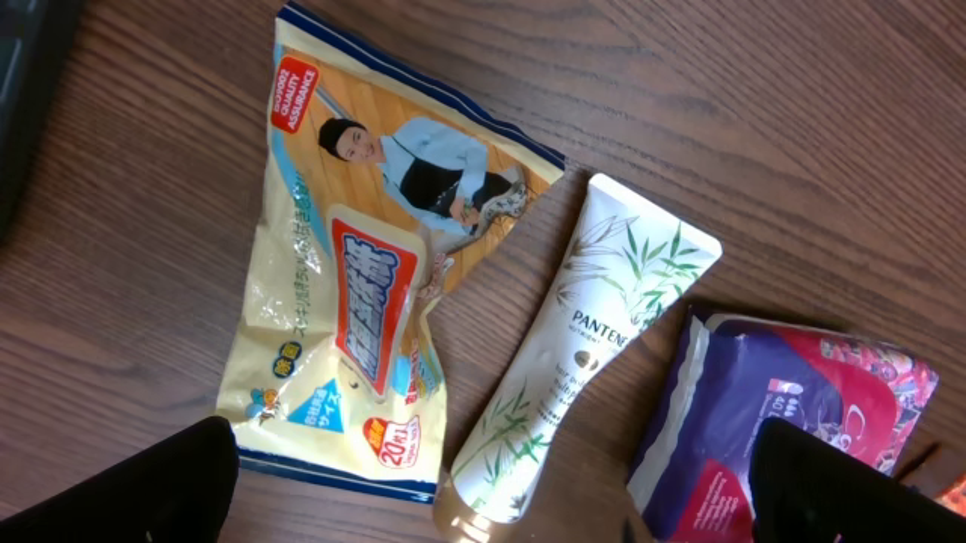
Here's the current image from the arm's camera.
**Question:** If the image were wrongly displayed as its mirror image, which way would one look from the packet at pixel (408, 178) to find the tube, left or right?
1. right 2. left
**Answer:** 2

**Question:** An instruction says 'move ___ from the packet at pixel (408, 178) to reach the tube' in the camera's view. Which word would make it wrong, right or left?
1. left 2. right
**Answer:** 1

